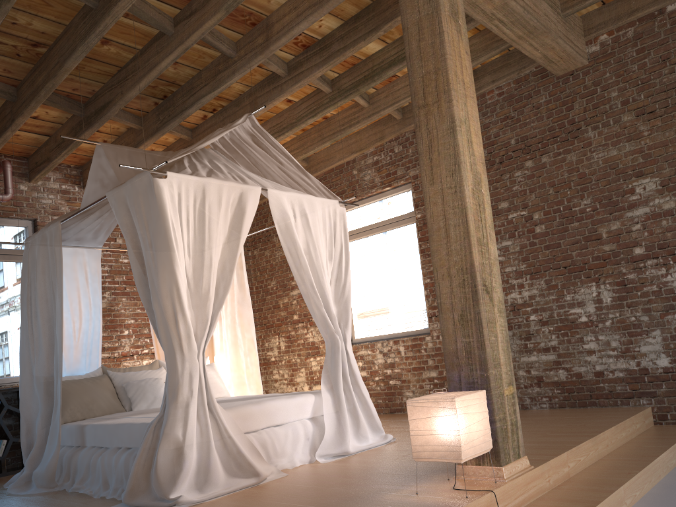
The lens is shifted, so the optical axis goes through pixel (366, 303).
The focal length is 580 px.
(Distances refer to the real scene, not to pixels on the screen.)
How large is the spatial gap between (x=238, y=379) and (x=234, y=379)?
0.14 ft

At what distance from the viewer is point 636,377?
5178mm

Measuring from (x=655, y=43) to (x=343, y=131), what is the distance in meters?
3.16

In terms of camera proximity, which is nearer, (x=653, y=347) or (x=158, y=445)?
(x=158, y=445)

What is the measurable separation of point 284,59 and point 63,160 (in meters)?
3.11

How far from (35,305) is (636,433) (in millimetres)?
5077

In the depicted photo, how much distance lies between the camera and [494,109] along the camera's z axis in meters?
6.04

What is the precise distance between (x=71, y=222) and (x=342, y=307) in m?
2.50

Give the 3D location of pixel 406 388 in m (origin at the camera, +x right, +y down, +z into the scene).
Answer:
(0.47, 0.99, 6.83)

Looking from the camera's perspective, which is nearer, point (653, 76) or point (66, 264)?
point (653, 76)

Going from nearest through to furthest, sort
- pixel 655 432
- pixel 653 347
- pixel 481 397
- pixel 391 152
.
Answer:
pixel 481 397 → pixel 655 432 → pixel 653 347 → pixel 391 152

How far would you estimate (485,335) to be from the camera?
321cm

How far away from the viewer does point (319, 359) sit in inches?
306

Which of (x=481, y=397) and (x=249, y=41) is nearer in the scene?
(x=481, y=397)

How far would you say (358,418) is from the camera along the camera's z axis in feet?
15.5

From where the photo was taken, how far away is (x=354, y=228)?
7.47m

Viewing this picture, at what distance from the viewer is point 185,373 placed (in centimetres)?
369

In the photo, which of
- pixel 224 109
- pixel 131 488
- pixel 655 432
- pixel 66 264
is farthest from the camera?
pixel 224 109

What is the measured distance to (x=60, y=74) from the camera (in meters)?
4.57

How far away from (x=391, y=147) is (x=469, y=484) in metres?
4.74

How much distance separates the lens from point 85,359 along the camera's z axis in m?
5.39

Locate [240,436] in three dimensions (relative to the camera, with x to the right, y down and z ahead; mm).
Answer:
(-853, 896, 3948)

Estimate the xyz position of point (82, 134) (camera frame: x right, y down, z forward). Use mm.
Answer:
(-2739, -1630, 5597)
